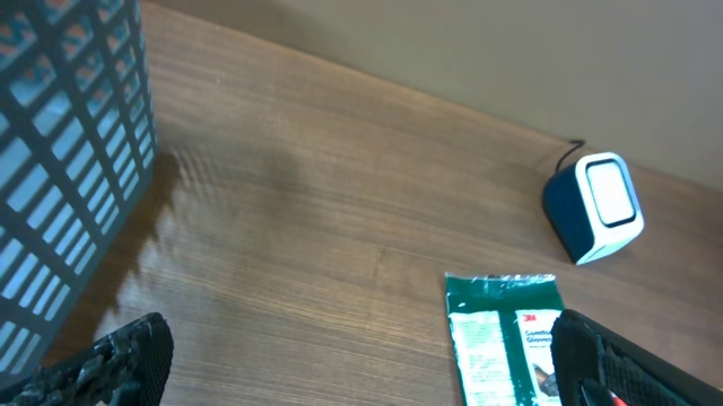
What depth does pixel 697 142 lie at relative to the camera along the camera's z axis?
1.859 ft

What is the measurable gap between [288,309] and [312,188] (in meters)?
0.144

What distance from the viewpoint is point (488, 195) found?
1.638 feet

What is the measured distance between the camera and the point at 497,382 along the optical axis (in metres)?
0.358

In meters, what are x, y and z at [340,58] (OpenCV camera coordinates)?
(-0.033, -0.221, 0.553)

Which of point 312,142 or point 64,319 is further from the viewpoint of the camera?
point 312,142

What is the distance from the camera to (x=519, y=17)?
1.502ft

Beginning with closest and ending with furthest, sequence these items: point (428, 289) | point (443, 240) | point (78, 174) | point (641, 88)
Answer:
point (78, 174) < point (428, 289) < point (443, 240) < point (641, 88)

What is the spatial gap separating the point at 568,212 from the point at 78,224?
0.509 metres

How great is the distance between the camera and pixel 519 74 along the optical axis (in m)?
0.523

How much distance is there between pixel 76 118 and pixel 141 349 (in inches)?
7.82

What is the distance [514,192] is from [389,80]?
0.251m

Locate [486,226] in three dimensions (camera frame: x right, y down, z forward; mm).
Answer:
(159, 29, 471)

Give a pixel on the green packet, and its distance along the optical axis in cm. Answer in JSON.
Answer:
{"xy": [504, 337], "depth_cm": 38.2}

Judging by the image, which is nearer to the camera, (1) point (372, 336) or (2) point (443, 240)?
(1) point (372, 336)

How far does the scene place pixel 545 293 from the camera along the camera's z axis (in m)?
0.415

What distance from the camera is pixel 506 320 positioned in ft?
1.285

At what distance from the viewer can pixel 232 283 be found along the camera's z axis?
0.357 meters
